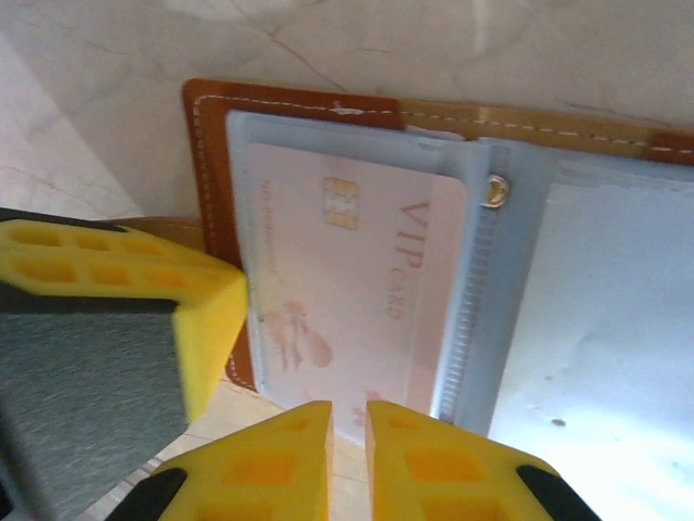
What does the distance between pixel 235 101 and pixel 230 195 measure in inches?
1.00

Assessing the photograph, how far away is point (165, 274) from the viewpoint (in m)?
0.105

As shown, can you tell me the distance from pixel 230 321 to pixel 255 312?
15mm

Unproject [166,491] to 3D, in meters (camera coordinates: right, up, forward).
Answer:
(-0.024, -0.031, 0.057)

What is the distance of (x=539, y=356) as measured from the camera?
9.4cm

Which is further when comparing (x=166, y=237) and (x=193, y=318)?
(x=166, y=237)

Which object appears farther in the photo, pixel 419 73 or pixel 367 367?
pixel 367 367

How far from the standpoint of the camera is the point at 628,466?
9.9 centimetres

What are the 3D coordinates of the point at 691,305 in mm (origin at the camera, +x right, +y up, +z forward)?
(64, -8, 78)

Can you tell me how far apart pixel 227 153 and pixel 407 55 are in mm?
54

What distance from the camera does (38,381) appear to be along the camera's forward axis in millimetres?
76

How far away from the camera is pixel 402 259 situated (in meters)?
0.097

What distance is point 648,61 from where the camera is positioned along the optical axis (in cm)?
6.9

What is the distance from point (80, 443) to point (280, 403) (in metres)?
0.069

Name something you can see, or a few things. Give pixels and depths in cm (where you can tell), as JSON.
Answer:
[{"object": "clear plastic sleeve", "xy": [466, 327]}, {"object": "gold chip", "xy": [342, 202], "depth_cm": 9.8}, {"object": "credit card", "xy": [347, 272], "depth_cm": 10.6}, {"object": "small metal stud", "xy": [498, 192], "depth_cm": 8.4}]

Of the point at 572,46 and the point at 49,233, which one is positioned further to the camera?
the point at 49,233

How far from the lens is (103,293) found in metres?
0.085

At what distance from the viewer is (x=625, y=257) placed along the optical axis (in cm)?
8.0
